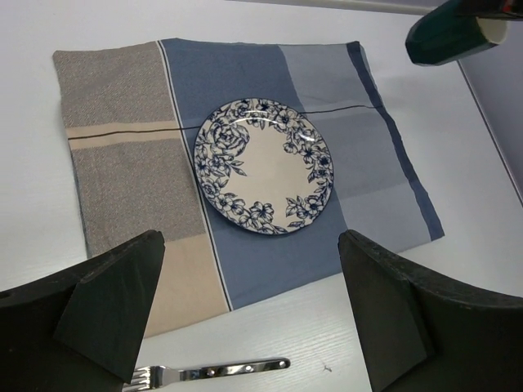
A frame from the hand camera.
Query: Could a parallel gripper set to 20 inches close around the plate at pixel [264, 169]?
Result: yes
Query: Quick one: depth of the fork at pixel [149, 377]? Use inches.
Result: ~14.0 inches
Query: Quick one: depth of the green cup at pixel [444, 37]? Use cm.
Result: ~43.0 centimetres
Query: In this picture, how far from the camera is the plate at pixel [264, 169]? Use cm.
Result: ~47.6 centimetres
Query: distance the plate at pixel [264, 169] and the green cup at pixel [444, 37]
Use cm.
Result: ~30.5 centimetres
